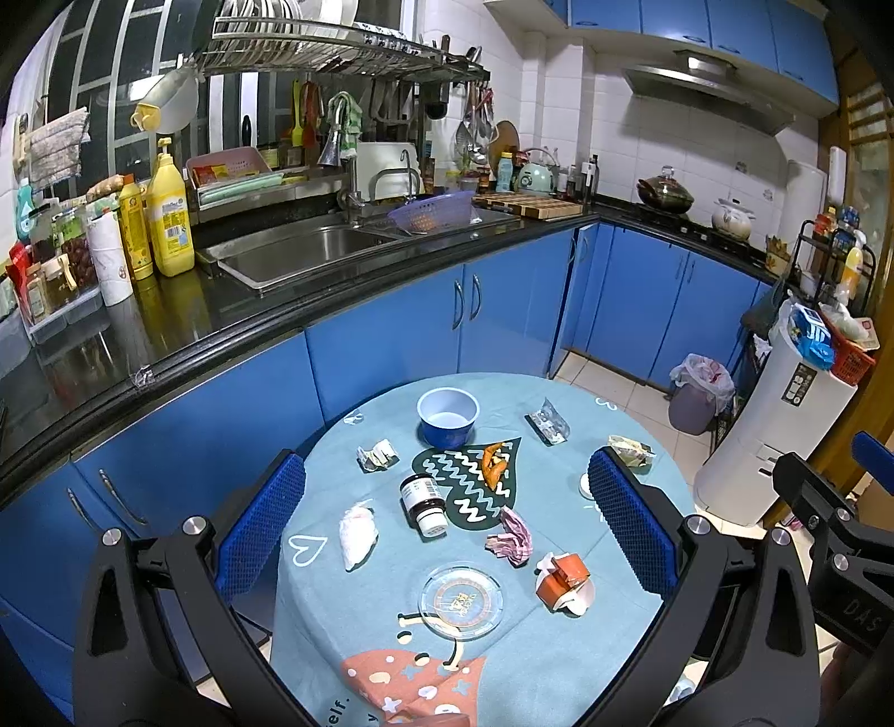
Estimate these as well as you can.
- the blue bowl or the white tissue wad farther away: the blue bowl
- which nearer the pink wrapper at column 512, row 539 or the orange-and-white carton scrap: the orange-and-white carton scrap
- the toppled brown jar width: 5 cm
